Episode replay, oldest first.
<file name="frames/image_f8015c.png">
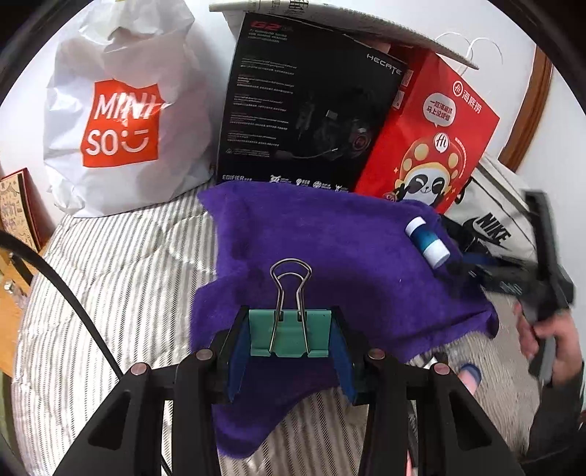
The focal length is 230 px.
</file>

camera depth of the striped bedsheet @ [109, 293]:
6.1 in
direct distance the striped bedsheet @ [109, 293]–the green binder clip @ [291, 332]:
6.8 in
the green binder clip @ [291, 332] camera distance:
4.2 in
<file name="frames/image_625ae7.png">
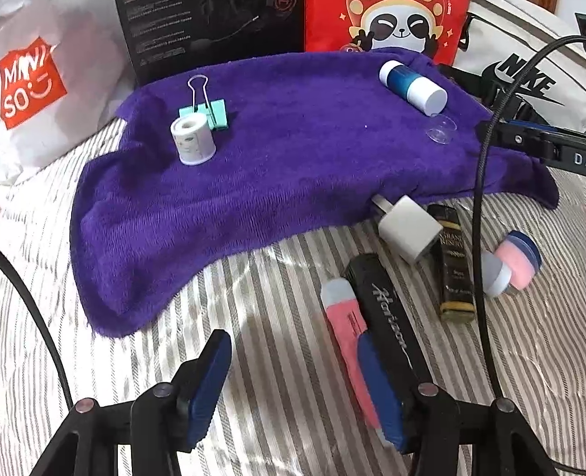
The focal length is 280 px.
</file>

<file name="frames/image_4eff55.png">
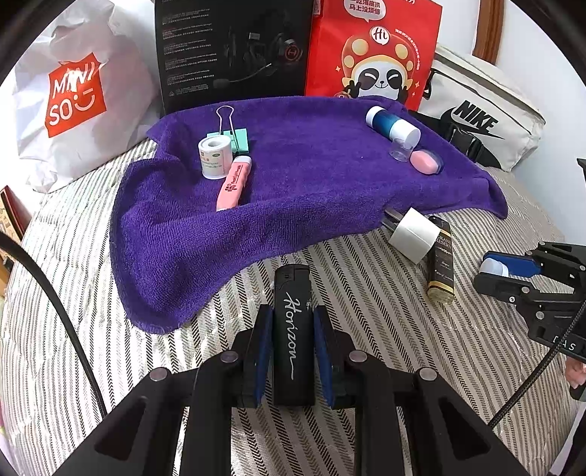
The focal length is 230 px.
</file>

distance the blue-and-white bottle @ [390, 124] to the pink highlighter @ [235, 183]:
8.6 in
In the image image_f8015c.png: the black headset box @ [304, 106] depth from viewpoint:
8.7 in
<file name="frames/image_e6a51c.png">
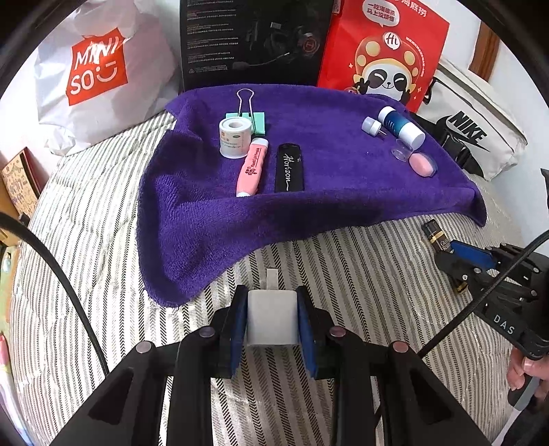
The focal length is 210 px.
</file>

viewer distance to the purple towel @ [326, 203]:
4.9 in
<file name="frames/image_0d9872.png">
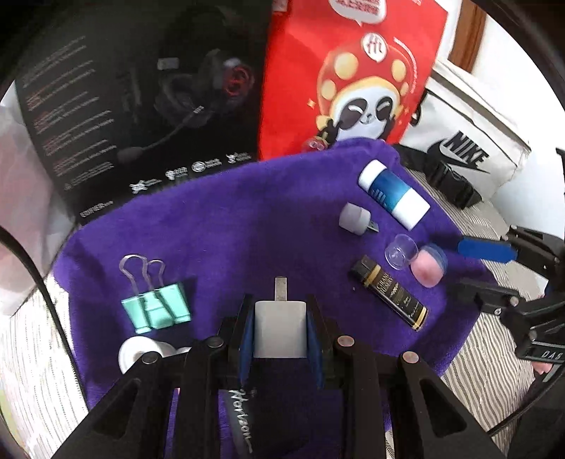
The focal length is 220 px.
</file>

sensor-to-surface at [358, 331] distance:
5.4 in
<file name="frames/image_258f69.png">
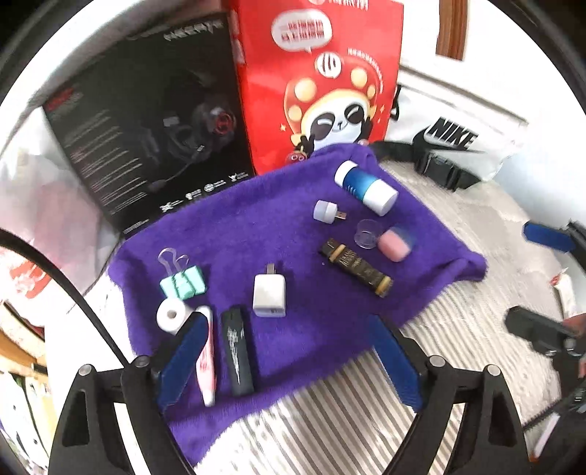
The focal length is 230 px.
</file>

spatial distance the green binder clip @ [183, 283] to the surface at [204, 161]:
5.7 in
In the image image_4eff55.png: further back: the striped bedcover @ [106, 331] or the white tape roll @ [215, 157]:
the white tape roll
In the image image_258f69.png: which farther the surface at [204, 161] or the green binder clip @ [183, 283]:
the surface at [204, 161]
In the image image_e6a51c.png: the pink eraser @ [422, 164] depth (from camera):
7.7 in
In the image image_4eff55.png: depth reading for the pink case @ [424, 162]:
8.8 in
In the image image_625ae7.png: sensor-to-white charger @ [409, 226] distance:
5.5 in
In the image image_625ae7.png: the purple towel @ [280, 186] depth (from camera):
5.4 in
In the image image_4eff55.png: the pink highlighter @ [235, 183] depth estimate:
6.6 in
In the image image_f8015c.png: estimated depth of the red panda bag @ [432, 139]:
10.1 in
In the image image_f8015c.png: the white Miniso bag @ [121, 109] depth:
4.6 in
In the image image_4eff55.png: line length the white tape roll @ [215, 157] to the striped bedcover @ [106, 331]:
6.1 in
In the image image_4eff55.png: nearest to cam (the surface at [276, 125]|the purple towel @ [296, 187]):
the purple towel @ [296, 187]
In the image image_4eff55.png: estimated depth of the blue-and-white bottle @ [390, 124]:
10.1 in
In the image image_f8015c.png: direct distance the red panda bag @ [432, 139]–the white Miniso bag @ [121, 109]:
15.1 in
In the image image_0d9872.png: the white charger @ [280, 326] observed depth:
3.9 in
